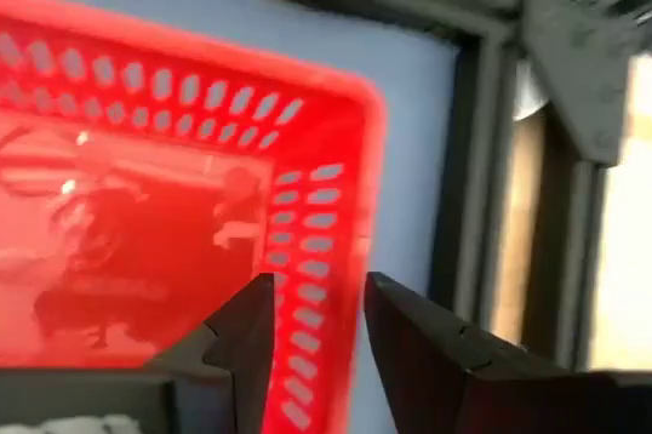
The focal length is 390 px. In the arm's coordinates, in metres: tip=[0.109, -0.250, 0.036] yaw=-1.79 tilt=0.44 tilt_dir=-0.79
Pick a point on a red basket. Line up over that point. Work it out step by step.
Red basket: pixel (64, 67)
Going straight down, the gripper lands at: (316, 285)
Offset right in the picture ~ -0.067 m
Offset up in the picture ~ 0.058 m
Picture right, in the arm's axes = (cos(yaw), sin(yaw)) = (cos(-1.79), sin(-1.79)) = (-0.217, -0.976)
Picture up, in the arm's axes = (-sin(yaw), cos(yaw)) = (0.976, -0.217)
Move = offset right * picture right + offset up * picture up = -0.067 * (-0.217, -0.976) + 0.058 * (0.976, -0.217) = (0.071, 0.053) m
Goal = tip + move = (0.109, -0.250) + (0.071, 0.053) = (0.180, -0.197) m
Length of the move = sqrt(0.071**2 + 0.053**2) = 0.089 m
Lined up before the move (within 0.02 m)? 0.089 >= 0.02, so no
